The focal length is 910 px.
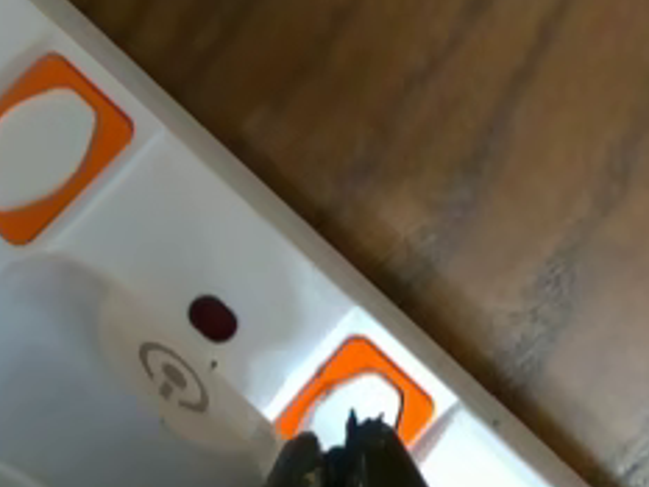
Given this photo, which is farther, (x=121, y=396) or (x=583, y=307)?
(x=583, y=307)

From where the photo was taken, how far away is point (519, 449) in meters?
0.132

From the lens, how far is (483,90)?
0.445 feet

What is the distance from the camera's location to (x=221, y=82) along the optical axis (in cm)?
13.6

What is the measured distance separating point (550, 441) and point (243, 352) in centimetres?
5.7

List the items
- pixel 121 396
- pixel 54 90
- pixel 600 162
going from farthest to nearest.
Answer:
pixel 600 162 > pixel 54 90 > pixel 121 396

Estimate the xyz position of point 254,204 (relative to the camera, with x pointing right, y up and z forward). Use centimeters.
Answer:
(-1.0, 0.6, 12.6)

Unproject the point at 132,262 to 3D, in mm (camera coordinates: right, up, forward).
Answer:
(-25, -2, 118)

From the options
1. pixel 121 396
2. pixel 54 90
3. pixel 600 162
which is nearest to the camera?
pixel 121 396

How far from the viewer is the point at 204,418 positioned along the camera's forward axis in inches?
3.82

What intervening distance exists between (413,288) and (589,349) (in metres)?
0.029

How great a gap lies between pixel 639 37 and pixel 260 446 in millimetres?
82

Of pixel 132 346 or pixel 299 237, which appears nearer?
pixel 132 346

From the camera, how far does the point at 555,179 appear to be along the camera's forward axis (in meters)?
0.138

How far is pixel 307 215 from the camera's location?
0.463 feet

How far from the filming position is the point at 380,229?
0.463 feet

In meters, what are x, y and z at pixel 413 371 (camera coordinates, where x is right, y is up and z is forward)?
(0.012, -0.017, 0.126)

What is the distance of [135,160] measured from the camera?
119 mm

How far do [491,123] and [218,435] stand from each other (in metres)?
0.066

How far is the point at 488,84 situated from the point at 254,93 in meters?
0.035

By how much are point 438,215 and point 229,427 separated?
5.5 centimetres

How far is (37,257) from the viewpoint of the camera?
0.384 feet
